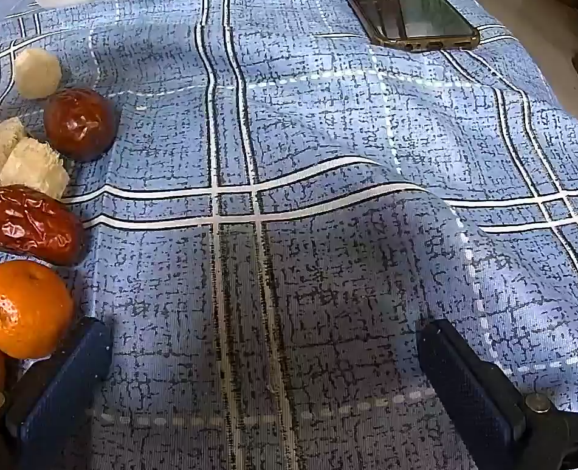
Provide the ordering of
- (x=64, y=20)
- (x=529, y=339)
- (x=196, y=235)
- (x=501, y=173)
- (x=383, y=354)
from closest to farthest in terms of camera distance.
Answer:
1. (x=529, y=339)
2. (x=383, y=354)
3. (x=196, y=235)
4. (x=501, y=173)
5. (x=64, y=20)

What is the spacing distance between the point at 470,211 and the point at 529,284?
5.5cm

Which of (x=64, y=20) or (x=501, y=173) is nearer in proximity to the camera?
(x=501, y=173)

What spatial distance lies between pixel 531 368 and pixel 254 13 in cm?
26.7

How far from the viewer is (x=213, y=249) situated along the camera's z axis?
0.430ft

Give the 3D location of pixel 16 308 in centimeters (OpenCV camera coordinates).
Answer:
(-7.6, 2.2, 8.4)

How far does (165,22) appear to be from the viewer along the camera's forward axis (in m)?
0.222

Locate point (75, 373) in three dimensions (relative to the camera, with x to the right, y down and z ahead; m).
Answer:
(-0.052, 0.035, 0.077)

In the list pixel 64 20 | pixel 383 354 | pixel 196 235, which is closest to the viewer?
pixel 383 354

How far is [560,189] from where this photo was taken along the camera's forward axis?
14.8 centimetres

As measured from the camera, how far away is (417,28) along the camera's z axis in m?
0.214

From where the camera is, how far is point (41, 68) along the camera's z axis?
0.164 meters

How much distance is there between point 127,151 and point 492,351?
0.164 m

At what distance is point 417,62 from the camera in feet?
0.568

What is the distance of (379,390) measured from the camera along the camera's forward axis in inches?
4.20

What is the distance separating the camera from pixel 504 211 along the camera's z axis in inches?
5.74

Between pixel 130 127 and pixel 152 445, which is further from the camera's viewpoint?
pixel 130 127

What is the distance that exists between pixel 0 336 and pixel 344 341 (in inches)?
4.20

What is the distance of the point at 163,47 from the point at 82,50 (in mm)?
59

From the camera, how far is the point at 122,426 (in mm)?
95

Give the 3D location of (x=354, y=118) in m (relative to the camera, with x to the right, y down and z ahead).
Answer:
(0.032, -0.055, 0.171)

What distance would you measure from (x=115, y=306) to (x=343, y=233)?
0.276 feet

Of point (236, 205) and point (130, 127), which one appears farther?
point (130, 127)
